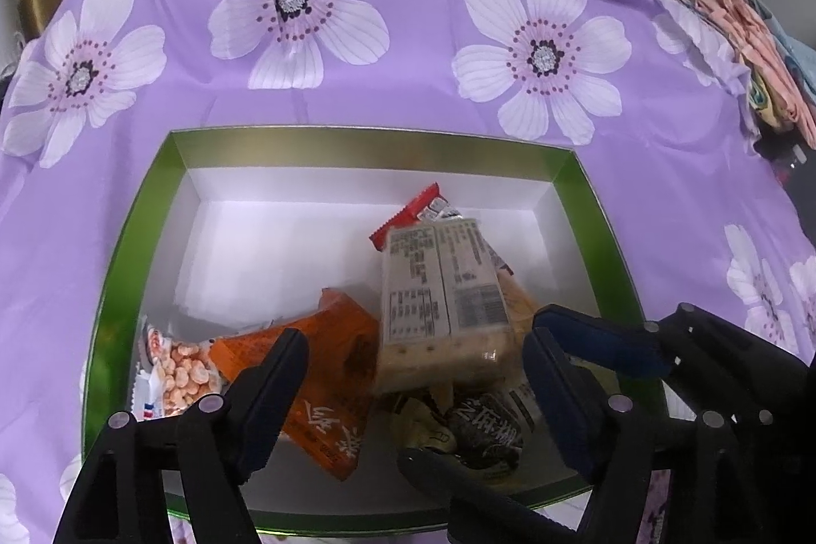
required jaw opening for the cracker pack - 5 centimetres.
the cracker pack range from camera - 15 centimetres.
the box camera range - 21 centimetres.
